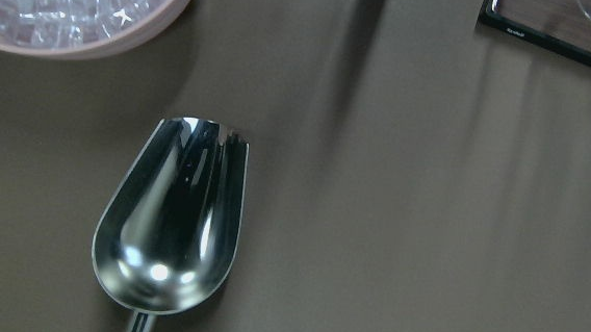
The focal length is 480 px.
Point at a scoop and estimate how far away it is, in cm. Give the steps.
Position in the image: (164, 239)
Edges: (102, 215), (219, 286)
Apparent size = sqrt((219 - 102)^2 + (286 - 215)^2) = 137 px
Physical size ≈ 9.5 cm
Depth = focal length * physical size / apparent size = 480 * 9.5 / 137 = 33.3 cm
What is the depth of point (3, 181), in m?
0.37
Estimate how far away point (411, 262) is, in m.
0.39
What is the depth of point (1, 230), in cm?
36.3
